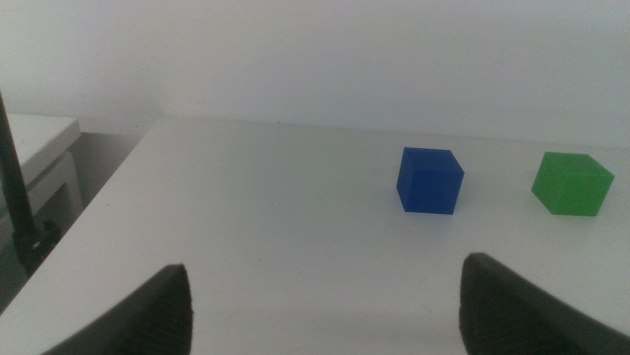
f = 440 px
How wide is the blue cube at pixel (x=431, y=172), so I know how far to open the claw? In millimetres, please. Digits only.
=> 66
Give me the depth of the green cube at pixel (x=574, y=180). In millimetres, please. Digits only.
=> 455
